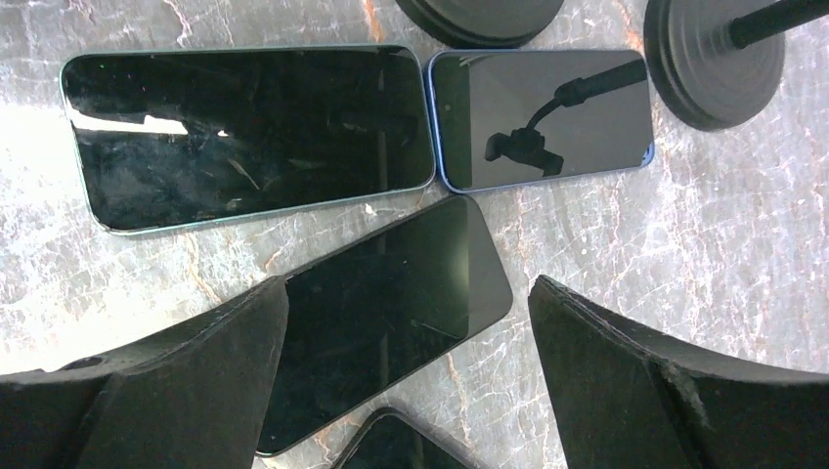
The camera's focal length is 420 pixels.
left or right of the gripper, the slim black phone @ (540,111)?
right
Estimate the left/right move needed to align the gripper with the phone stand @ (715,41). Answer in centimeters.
19.1 right
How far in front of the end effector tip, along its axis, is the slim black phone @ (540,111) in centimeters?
11.7
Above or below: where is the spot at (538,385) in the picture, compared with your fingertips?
below
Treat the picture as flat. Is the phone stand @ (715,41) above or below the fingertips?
above
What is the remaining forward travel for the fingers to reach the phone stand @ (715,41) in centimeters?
17.9
